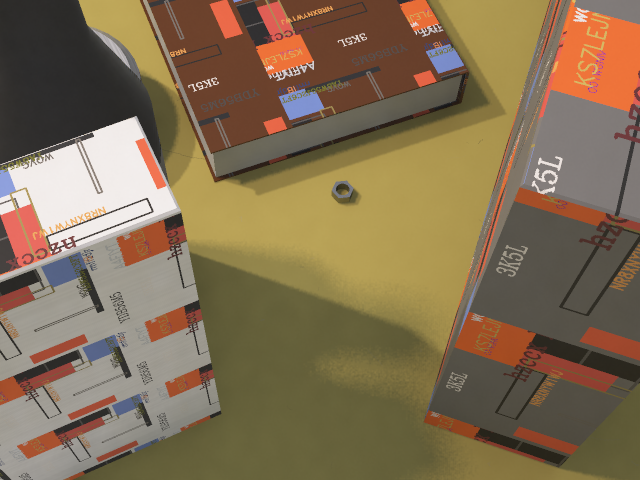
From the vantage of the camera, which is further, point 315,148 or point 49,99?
point 315,148

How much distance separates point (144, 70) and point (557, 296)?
0.30 meters

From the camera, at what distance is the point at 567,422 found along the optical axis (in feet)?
1.20

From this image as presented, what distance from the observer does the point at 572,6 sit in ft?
0.90

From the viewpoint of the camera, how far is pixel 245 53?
19.00 inches

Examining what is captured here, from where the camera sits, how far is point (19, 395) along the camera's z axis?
0.31 m

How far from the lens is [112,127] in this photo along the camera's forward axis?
274mm

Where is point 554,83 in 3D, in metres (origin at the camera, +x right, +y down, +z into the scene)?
(0.064, -0.043, 0.261)

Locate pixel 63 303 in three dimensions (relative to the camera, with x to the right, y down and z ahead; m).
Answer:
(-0.074, 0.018, 0.276)

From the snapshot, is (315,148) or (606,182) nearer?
(606,182)

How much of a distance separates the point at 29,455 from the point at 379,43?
0.865 feet

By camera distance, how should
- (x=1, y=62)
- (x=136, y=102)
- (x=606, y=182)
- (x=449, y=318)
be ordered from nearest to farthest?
(x=606, y=182)
(x=1, y=62)
(x=136, y=102)
(x=449, y=318)

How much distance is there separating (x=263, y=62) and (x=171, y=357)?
0.630 feet

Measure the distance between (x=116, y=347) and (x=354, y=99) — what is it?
8.10 inches

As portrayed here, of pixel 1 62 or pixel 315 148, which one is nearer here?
pixel 1 62

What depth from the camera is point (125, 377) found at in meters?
0.34

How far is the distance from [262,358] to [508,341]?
14.3 centimetres

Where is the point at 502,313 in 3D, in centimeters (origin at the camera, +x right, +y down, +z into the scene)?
(5.9, 2.4, 30.8)

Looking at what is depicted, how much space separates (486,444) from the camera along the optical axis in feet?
1.37

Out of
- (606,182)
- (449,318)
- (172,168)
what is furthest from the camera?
(172,168)

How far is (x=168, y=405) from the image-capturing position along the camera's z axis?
1.253 ft

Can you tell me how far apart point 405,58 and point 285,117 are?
7.1 cm

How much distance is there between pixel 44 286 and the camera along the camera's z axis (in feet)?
0.86
